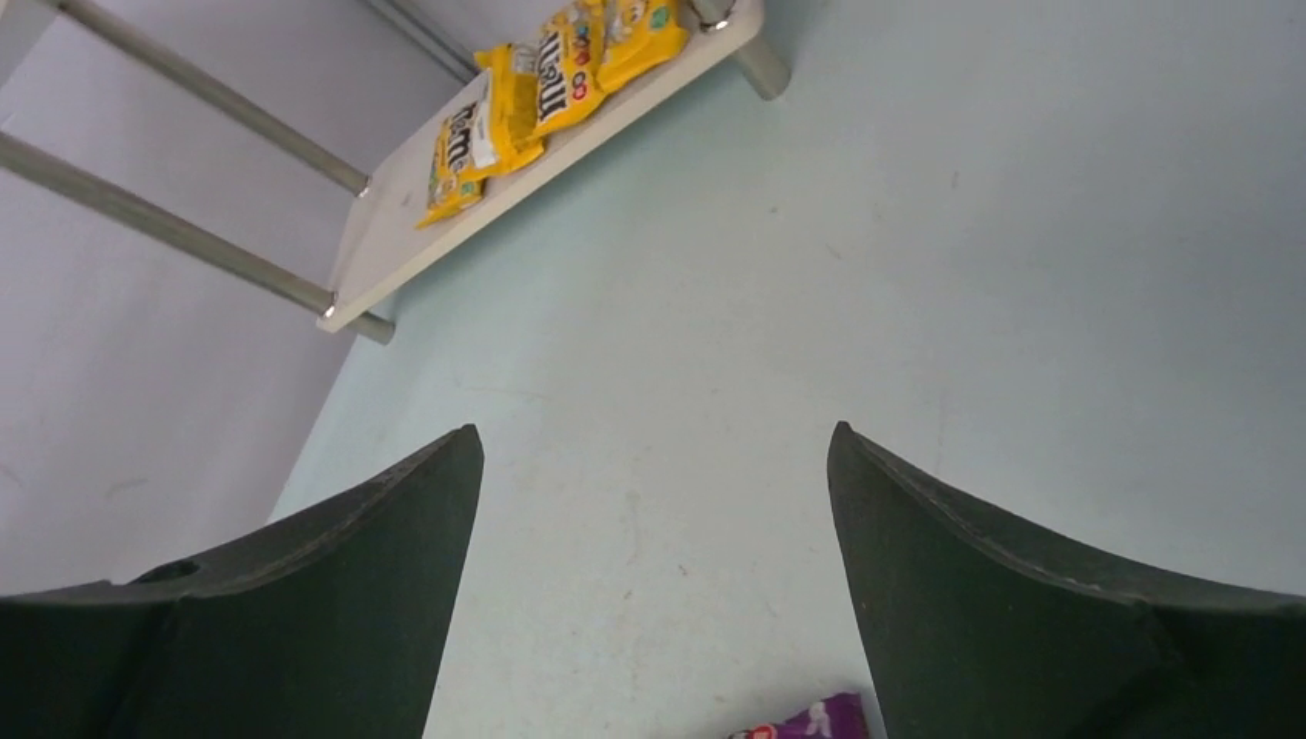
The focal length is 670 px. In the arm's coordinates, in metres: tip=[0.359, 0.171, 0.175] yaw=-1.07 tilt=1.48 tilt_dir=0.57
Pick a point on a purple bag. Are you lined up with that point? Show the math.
Purple bag: pixel (832, 708)
Spot straight below the gripper: (924, 589)
Error right in the image ~ -0.038 m
Error up in the image ~ -0.041 m
Image right, in the arm's axes = (cos(yaw), sin(yaw)) = (cos(-1.07), sin(-1.07)) = (0.480, -0.877)
Image up, in the arm's axes = (-sin(yaw), cos(yaw)) = (0.877, 0.480)
Move = error right * image right + error up * image up = -0.038 * (0.480, -0.877) + (-0.041) * (0.877, 0.480) = (-0.054, 0.014) m
New position = tip + move = (0.359, 0.171) + (-0.054, 0.014) = (0.305, 0.185) m
Length of the move = sqrt((-0.054)**2 + 0.014**2) = 0.056 m
Lined up (within 0.02 m)? 0.056 >= 0.02, so no
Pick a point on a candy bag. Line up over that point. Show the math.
Candy bag: pixel (646, 37)
Spot straight below the gripper: (924, 589)
Error right in the image ~ -0.063 m
Error up in the image ~ 0.318 m
Image right, in the arm's axes = (cos(yaw), sin(yaw)) = (cos(-1.07), sin(-1.07)) = (0.480, -0.877)
Image up, in the arm's axes = (-sin(yaw), cos(yaw)) = (0.877, 0.480)
Move = error right * image right + error up * image up = -0.063 * (0.480, -0.877) + 0.318 * (0.877, 0.480) = (0.249, 0.208) m
New position = tip + move = (0.359, 0.171) + (0.249, 0.208) = (0.608, 0.379) m
Length of the move = sqrt(0.249**2 + 0.208**2) = 0.324 m
Lined up before moving (within 0.02 m)? 0.324 >= 0.02, so no
